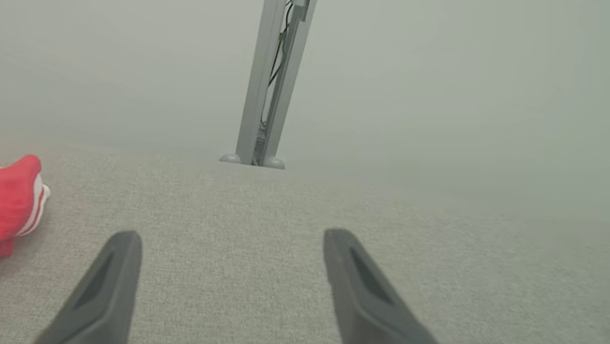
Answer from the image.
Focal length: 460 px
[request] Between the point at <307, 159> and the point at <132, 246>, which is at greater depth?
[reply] the point at <307, 159>
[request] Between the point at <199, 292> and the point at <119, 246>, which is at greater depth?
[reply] the point at <199, 292>
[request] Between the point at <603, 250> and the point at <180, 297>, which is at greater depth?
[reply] the point at <603, 250>
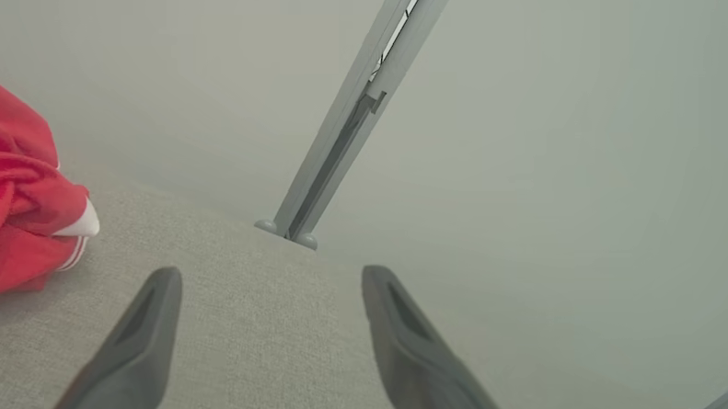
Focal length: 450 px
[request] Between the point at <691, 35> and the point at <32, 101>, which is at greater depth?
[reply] the point at <691, 35>
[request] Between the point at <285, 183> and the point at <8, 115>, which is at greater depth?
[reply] the point at <285, 183>
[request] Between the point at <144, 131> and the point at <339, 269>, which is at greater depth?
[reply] the point at <144, 131>
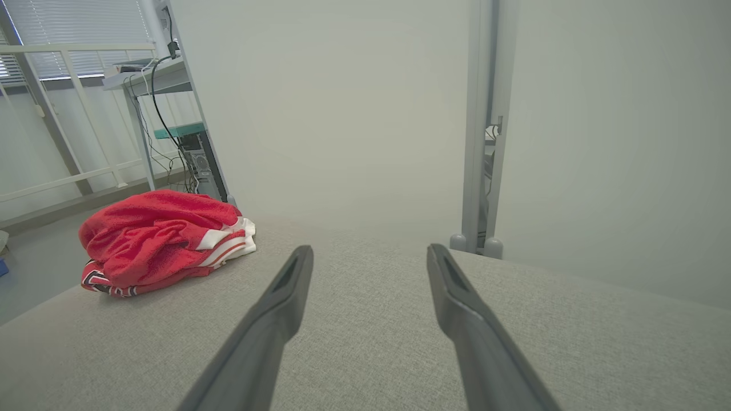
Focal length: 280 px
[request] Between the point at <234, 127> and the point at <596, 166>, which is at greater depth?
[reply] the point at <234, 127>
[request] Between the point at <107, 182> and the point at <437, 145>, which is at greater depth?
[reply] the point at <107, 182>
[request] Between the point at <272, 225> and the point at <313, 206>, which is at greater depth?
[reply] the point at <313, 206>
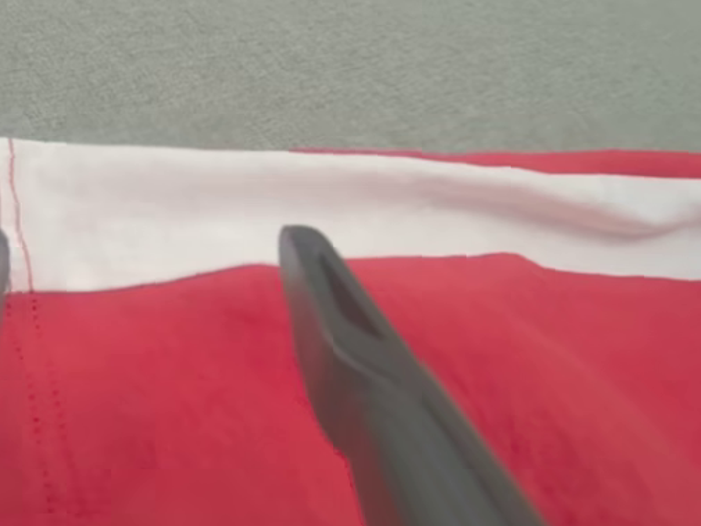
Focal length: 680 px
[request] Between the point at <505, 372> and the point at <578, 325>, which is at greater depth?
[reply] the point at <578, 325>
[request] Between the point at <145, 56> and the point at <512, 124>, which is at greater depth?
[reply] the point at <512, 124>
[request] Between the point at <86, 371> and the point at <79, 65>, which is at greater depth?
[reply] the point at <79, 65>
